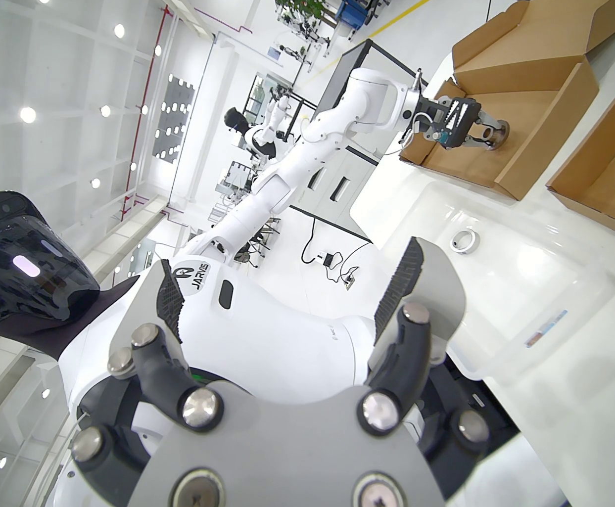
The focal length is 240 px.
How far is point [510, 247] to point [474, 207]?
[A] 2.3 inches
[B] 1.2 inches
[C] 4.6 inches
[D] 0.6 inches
C

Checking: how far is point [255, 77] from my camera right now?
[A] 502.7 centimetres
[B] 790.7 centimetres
A

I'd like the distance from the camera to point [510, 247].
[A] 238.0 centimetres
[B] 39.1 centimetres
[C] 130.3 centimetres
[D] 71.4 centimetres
B

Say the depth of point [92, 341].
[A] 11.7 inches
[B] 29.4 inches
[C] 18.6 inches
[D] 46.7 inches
A

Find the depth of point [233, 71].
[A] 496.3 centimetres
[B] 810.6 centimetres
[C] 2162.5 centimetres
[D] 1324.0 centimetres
A

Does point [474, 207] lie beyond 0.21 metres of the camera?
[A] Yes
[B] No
A

